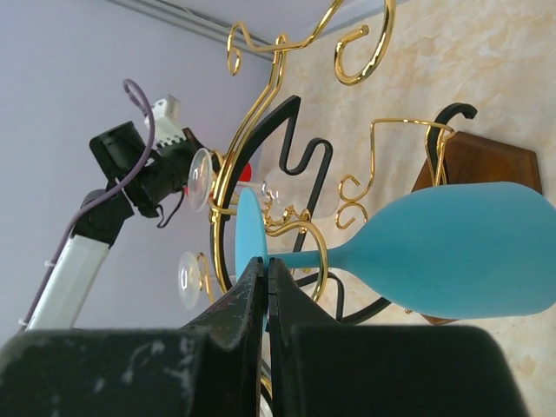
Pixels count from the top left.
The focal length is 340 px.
Input: Is the separation between the point at (234, 325) and the camera under 6 inches? True or false?
Output: true
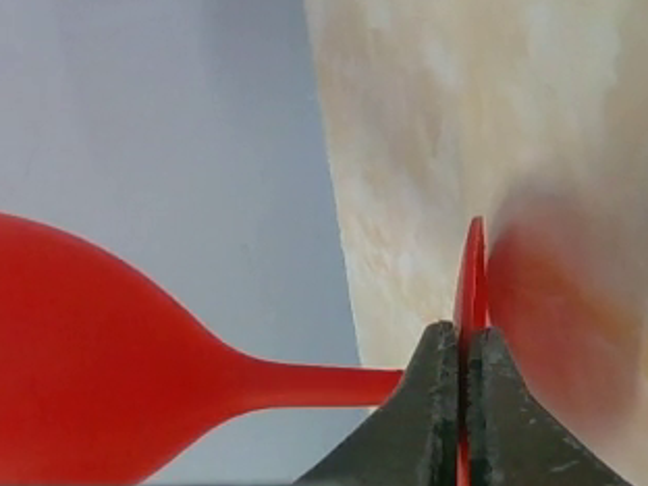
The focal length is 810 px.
Input: Is the separation between the point at (532, 374) and the camera under 3 inches? True or false?
Output: false
